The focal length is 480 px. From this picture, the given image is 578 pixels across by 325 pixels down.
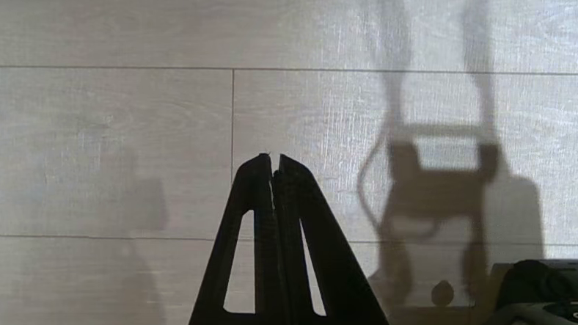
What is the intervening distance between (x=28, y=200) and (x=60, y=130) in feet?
0.301

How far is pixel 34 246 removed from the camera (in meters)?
0.530

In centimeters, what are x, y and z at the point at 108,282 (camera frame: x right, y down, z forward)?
(-21.5, 14.3, 54.0)

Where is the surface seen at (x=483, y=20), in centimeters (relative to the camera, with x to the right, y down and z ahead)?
(21.5, -15.9, 57.7)

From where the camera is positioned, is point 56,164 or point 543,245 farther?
point 543,245

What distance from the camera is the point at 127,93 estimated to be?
1.765 feet

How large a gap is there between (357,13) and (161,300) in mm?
402

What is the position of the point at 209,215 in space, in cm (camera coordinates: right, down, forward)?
(-9.4, 6.1, 54.9)

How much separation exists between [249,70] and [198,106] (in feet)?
0.234

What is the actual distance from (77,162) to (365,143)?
336mm

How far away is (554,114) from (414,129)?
0.161 meters

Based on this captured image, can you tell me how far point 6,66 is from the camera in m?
0.523

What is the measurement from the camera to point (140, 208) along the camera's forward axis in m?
0.542

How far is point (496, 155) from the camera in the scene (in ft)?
1.916

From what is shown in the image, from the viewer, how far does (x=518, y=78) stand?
58.3 cm

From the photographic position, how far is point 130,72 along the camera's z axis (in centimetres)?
53.8

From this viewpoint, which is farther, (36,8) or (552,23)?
(552,23)

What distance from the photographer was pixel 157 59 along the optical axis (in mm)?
541

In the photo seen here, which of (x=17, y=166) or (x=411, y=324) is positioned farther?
(x=411, y=324)

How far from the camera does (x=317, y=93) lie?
56.1 centimetres

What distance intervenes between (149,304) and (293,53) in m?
0.339
